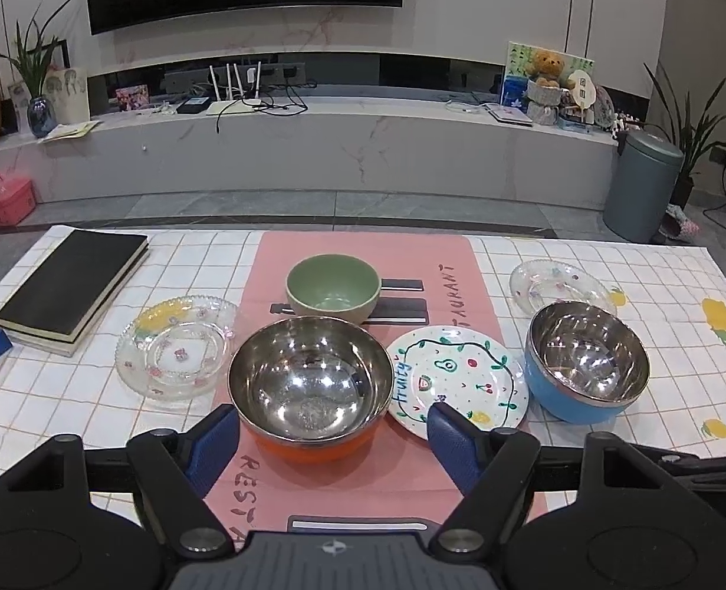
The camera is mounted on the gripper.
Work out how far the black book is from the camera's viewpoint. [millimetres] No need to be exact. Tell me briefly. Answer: Roughly 471 mm from the viewpoint.
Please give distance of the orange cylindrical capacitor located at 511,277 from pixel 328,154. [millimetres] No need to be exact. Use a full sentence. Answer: No orange cylindrical capacitor in view, so I can't say.
